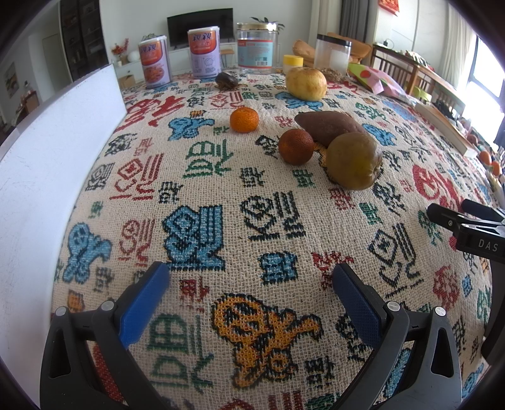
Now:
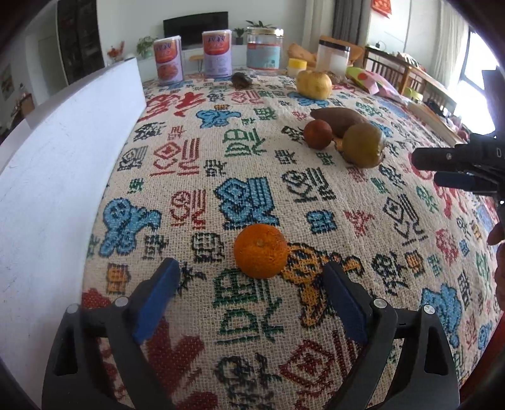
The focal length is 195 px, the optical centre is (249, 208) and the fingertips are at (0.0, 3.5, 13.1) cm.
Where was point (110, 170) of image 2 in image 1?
[79, 189]
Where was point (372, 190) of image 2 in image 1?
[359, 221]
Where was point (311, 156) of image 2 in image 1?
[285, 175]
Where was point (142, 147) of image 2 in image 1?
[110, 163]
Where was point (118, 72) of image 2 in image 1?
[97, 79]
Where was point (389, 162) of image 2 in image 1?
[387, 178]
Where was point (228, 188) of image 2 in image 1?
[178, 219]
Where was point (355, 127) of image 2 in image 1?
[341, 138]
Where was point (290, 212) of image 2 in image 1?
[240, 253]
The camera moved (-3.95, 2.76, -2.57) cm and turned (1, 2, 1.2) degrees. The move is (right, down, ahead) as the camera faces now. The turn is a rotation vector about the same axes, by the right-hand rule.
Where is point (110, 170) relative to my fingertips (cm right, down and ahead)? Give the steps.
Same point in image 1: (79, 189)
Lens distortion: too large to triangulate
Estimated depth ≈ 16.9 cm
Right of the camera ≈ -15.0 cm
Down from the camera ≈ -4.1 cm
Offset = (right, down, depth) - fingertips = (-15.0, -4.1, 16.9) - (0.0, 3.5, 13.1) = (-15.0, -7.6, 3.8) cm
Between the fingers? no
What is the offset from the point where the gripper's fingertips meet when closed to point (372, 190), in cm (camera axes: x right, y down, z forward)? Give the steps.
Same point in image 1: (359, 221)
Lens distortion: too large to triangulate
Estimated depth ≈ 16.1 cm
Right of the camera ≈ 11.9 cm
Down from the camera ≈ -1.7 cm
Offset = (right, down, depth) - fingertips = (11.9, -1.7, 16.1) - (0.0, 3.5, 13.1) = (11.9, -5.2, 3.0) cm
Between the fingers? no
